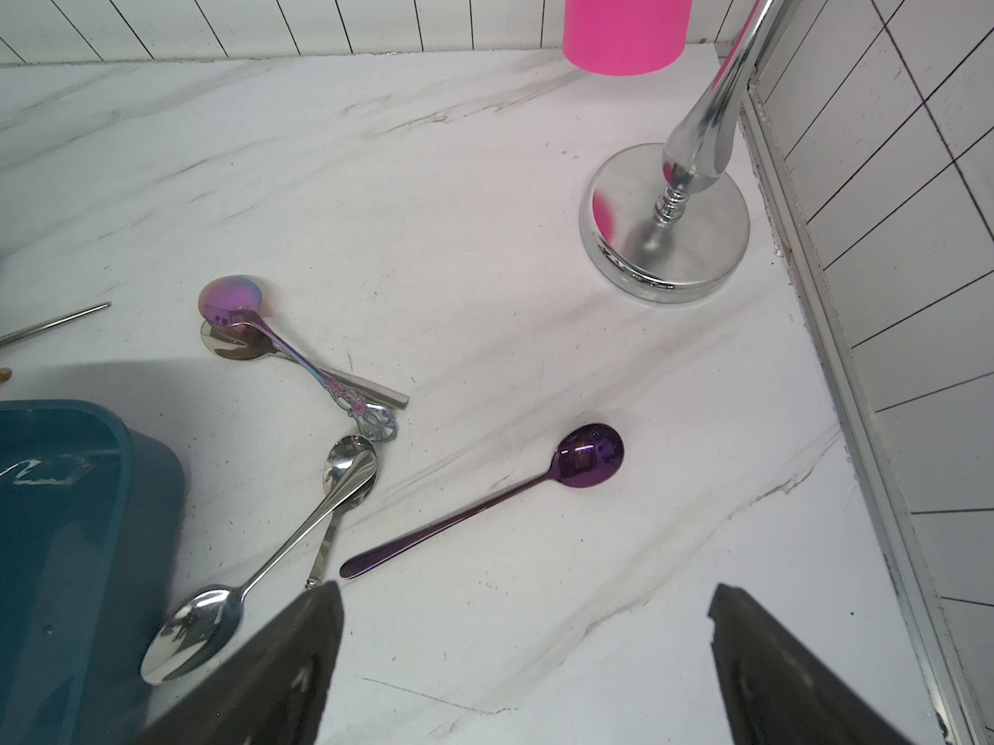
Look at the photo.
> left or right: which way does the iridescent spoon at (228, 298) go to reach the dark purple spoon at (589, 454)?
Right
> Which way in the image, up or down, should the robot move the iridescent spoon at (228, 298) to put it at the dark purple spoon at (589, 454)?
Down
